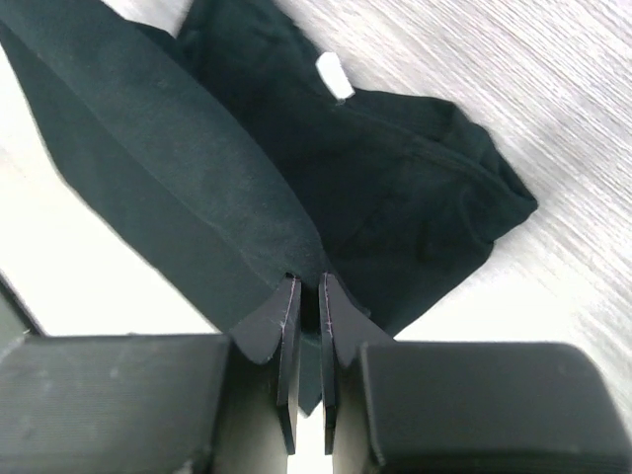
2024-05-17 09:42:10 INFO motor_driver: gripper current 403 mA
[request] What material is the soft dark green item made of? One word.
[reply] Fabric
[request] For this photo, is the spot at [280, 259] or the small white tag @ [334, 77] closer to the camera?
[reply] spot at [280, 259]
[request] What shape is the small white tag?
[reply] Roughly rectangular
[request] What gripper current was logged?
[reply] 403 mA
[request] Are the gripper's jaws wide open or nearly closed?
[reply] Nearly closed
